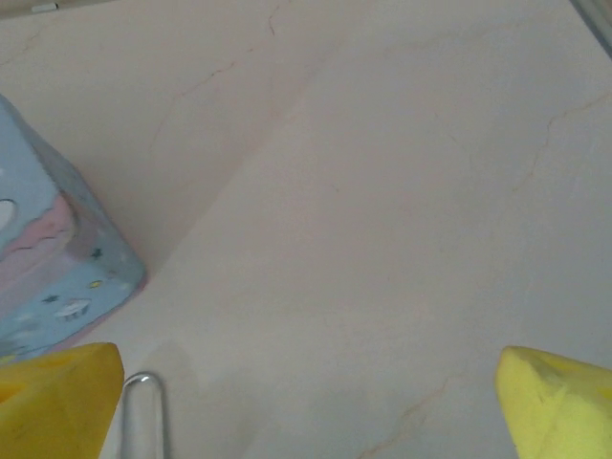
Does the camera see the spot at pixel (x=353, y=396) from a shorter distance than the spot at pixel (x=81, y=422)?
no
How much distance separates the camera from the spot at pixel (x=163, y=296)?
around 23 cm
I'd like to know which is nearer the camera: the spot at pixel (x=338, y=251) or the spot at pixel (x=480, y=63).
the spot at pixel (x=338, y=251)
